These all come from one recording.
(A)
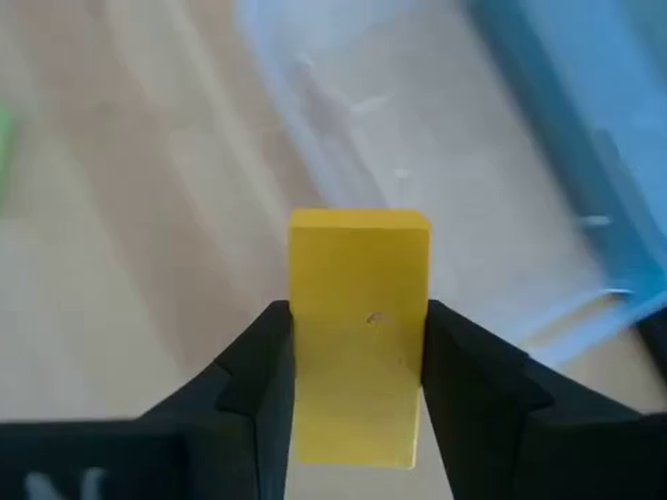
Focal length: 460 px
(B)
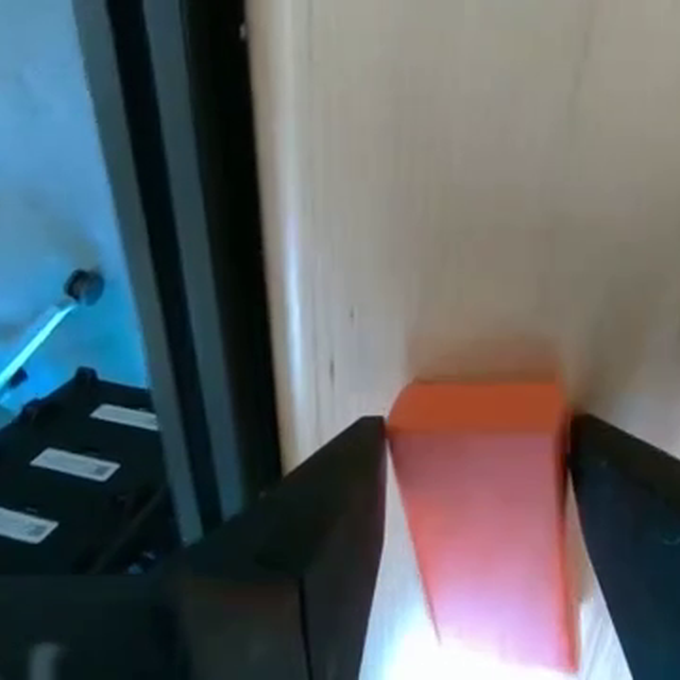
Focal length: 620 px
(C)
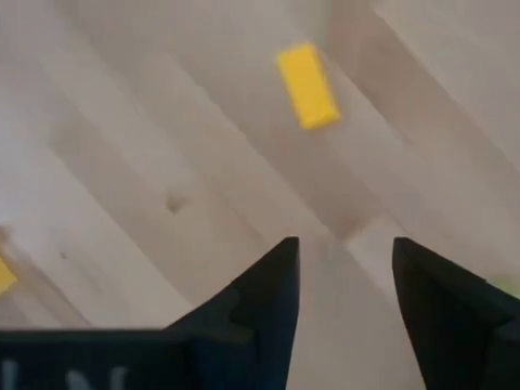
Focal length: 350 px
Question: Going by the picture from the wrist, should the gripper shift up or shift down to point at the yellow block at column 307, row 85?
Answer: up

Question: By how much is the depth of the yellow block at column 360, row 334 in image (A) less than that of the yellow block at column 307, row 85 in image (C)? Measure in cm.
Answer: 16.9 centimetres

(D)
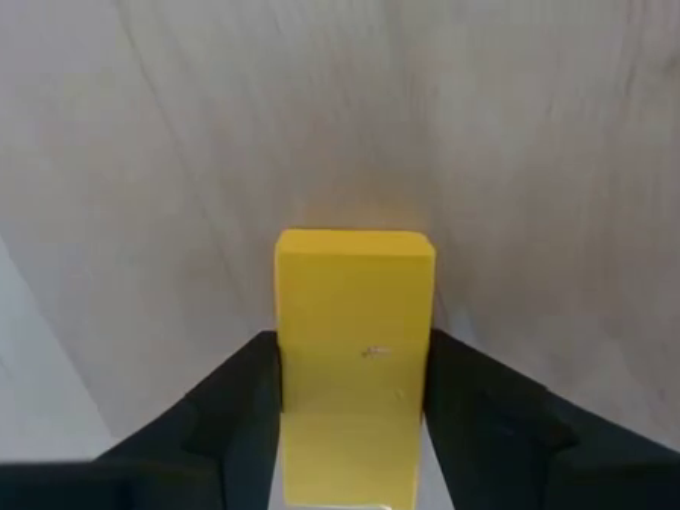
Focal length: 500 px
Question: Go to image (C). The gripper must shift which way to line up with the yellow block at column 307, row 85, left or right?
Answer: left

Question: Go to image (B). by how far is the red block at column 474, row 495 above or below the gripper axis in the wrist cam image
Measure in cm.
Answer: 0.7 centimetres down

